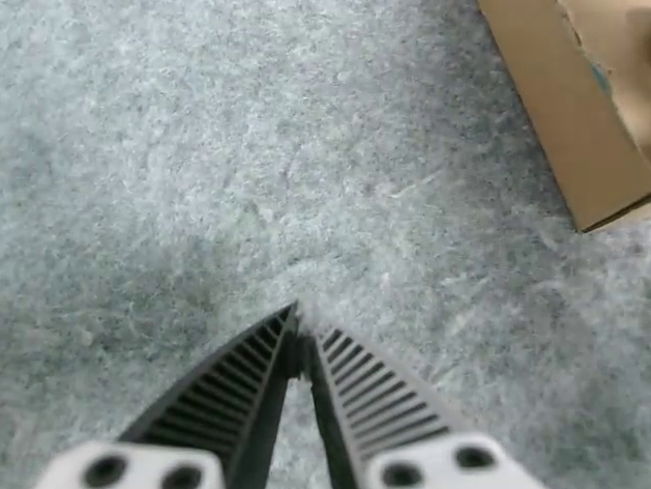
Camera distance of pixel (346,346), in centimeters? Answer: Pixel (346,346) sits about 11.1 cm away.
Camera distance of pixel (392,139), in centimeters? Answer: Pixel (392,139) sits about 20.2 cm away.
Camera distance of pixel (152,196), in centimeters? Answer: Pixel (152,196) sits about 19.9 cm away.
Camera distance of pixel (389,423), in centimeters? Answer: Pixel (389,423) sits about 8.6 cm away.
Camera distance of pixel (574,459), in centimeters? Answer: Pixel (574,459) sits about 16.6 cm away.
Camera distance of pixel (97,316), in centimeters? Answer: Pixel (97,316) sits about 18.6 cm away.
